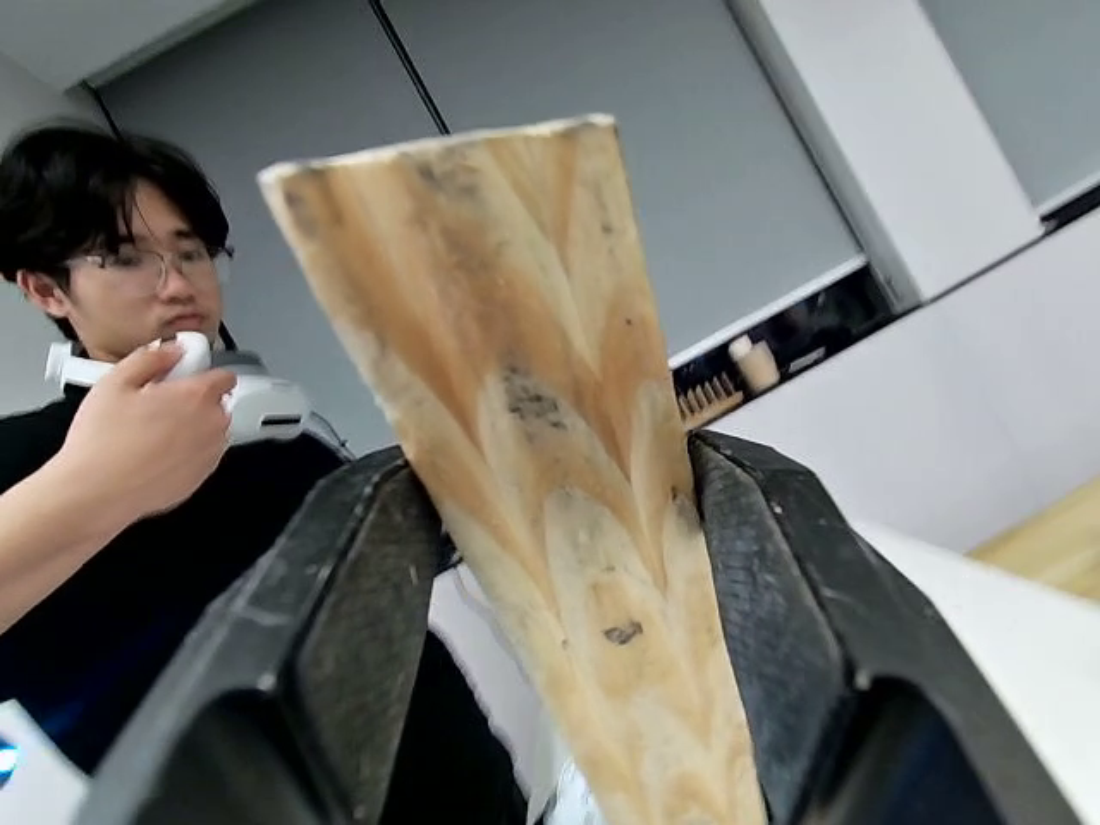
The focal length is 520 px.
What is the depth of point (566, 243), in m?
0.073
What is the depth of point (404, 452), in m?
0.083
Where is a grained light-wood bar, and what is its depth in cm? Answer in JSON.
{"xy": [514, 346], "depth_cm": 7.5}
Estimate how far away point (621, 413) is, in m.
0.081
